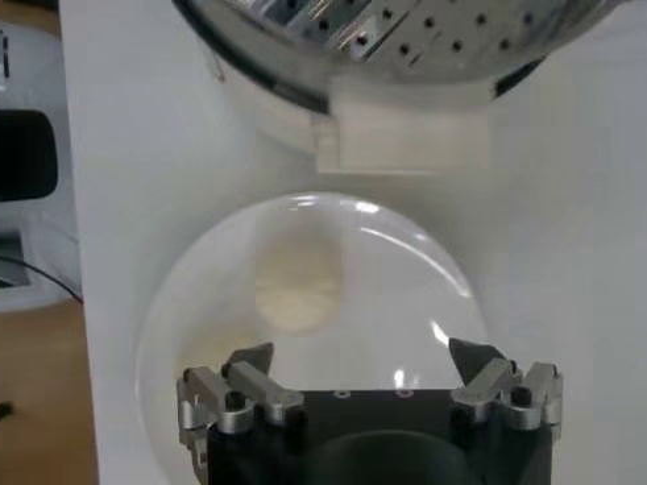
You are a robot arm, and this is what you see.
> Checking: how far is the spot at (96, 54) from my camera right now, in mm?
398 mm
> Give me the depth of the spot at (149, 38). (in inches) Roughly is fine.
16 in
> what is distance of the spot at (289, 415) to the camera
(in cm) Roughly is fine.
15 cm
